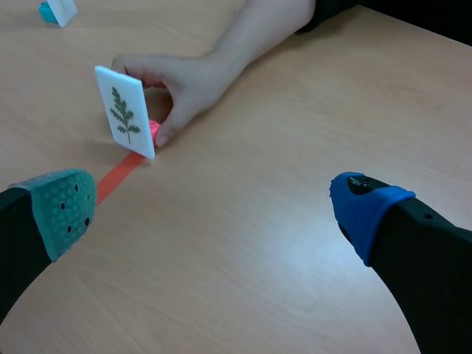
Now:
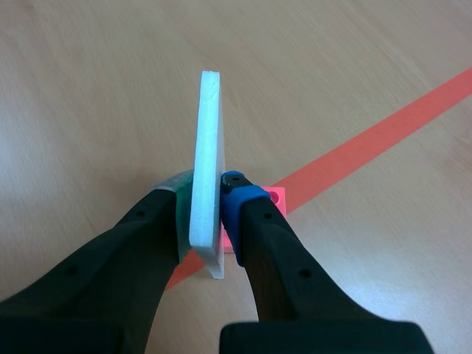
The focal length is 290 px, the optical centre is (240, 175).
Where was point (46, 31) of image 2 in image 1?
[7, 101]
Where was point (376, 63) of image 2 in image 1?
[197, 53]
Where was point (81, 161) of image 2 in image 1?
[56, 152]
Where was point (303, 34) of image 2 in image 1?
[151, 52]
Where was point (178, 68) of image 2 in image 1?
[88, 94]
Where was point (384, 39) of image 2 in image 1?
[199, 38]
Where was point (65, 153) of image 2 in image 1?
[46, 151]
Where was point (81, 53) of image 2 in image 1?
[31, 105]
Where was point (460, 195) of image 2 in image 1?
[254, 100]
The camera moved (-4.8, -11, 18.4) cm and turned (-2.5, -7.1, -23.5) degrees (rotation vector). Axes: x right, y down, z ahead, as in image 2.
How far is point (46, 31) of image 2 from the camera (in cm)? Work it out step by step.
Same point in image 1: (7, 101)
Lens distortion: too large to triangulate
Depth ≈ 20.6 cm
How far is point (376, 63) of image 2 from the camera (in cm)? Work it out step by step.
Same point in image 1: (197, 53)
Lens distortion: small
Without the rotation = (197, 53) rotated by (2.5, 7.1, 23.5) degrees = (287, 38)
Disparity in x = 287 - 376 = -89 px
Pixels from centre = 287 - 240 = 47 px
Depth = (focal length · move right - pixels from centre · move ahead) / disparity = (290 · (-4.8) - 47 · 18.4) / (-89) = (-1392 - 864.8) / (-89) = -2256.8 / (-89) = 25.4 cm
